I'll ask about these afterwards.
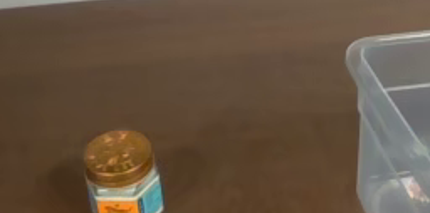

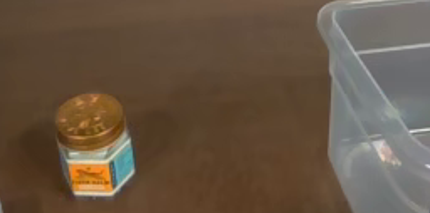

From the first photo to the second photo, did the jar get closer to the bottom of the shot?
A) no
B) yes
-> A
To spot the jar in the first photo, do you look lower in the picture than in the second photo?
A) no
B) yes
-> B
